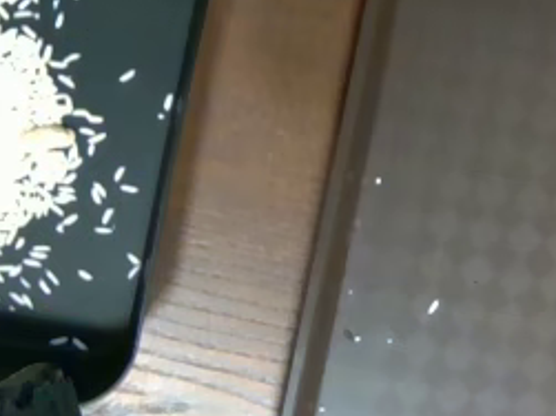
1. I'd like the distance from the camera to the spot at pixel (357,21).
Somewhere near 29.6 centimeters.
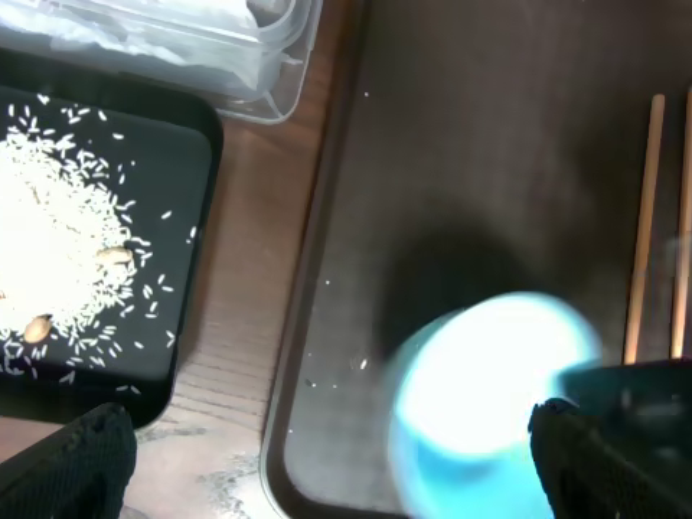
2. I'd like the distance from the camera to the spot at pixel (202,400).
Somewhere near 28.6 centimeters.
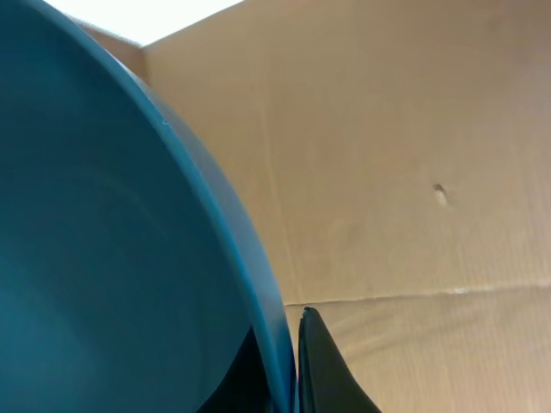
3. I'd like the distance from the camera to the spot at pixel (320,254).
Somewhere near 47.0 centimeters.
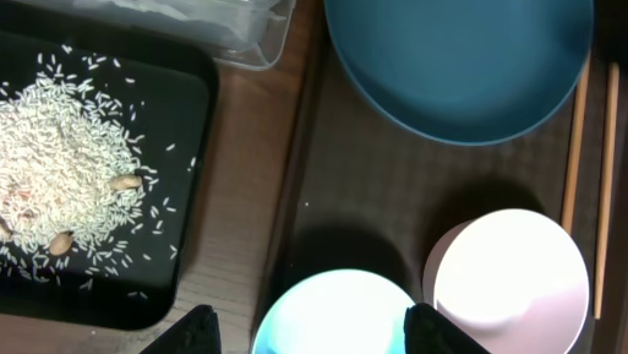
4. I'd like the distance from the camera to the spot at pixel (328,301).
Somewhere near 29.2 centimeters.
